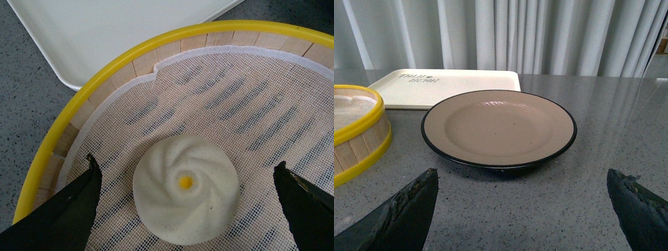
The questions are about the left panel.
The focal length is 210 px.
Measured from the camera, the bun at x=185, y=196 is 9.3 cm away.
